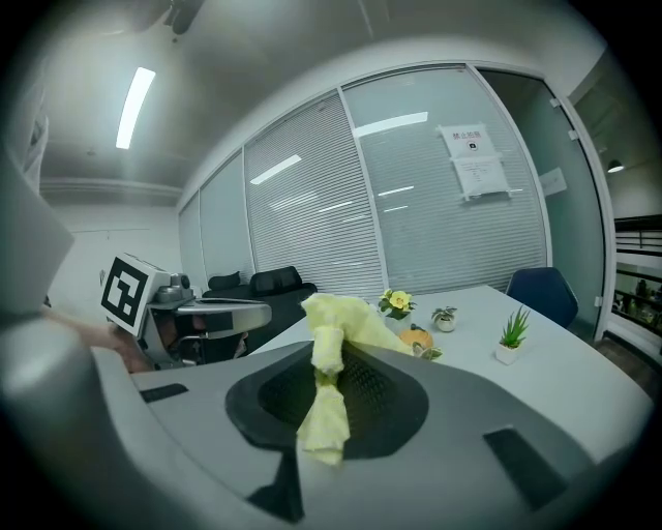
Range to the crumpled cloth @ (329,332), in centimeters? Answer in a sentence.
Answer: The distance from the camera to the crumpled cloth @ (329,332) is 9.6 centimeters.
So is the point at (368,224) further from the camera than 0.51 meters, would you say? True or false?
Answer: true
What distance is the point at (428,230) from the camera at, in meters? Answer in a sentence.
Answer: From where the picture was taken, the point at (428,230) is about 0.787 meters away.
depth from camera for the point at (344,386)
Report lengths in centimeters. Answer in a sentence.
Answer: The point at (344,386) has a depth from the camera of 9.3 centimeters.
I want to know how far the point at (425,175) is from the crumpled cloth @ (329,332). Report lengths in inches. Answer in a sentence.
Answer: Measured in 3D, the distance from the point at (425,175) to the crumpled cloth @ (329,332) is 40.8 inches.
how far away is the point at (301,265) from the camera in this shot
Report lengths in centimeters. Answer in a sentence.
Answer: The distance between the lens and the point at (301,265) is 115.5 centimeters.
